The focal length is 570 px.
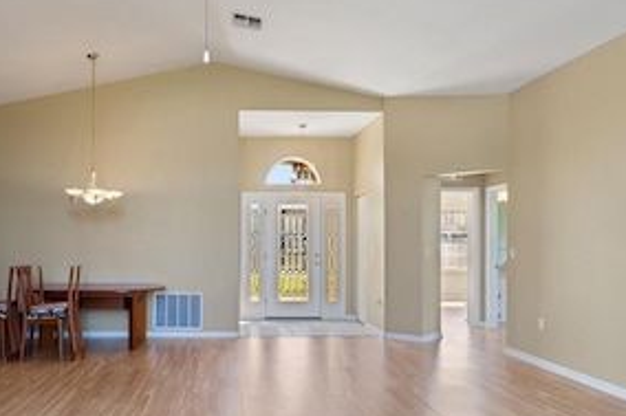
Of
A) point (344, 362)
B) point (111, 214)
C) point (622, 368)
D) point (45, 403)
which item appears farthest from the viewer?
point (111, 214)

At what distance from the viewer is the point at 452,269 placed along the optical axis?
10971mm

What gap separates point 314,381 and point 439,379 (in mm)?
1137

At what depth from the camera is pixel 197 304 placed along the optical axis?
7223 millimetres

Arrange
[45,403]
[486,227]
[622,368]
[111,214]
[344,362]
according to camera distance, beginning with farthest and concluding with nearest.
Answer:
[486,227]
[111,214]
[344,362]
[622,368]
[45,403]

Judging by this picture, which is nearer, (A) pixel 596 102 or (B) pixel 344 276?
(A) pixel 596 102

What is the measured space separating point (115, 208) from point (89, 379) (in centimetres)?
291

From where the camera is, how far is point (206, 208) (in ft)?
23.9

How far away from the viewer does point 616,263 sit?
497 centimetres

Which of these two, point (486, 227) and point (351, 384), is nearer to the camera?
point (351, 384)

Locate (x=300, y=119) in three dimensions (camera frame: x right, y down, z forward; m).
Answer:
(-0.23, -1.18, 8.00)

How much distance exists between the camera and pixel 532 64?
5934 millimetres

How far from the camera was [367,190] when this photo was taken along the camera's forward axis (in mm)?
8470

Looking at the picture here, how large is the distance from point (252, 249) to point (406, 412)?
5.31 meters

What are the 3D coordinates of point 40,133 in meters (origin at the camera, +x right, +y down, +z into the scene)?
(-3.57, -0.96, 7.08)

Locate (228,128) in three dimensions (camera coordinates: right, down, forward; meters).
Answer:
(-1.15, -1.00, 7.38)

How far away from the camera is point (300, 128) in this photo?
864 centimetres

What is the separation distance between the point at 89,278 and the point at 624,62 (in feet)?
19.9

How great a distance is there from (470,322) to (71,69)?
6.57 m

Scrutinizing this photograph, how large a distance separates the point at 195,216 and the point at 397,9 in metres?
3.66

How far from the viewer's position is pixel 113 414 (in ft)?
12.3

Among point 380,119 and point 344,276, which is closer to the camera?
point 380,119
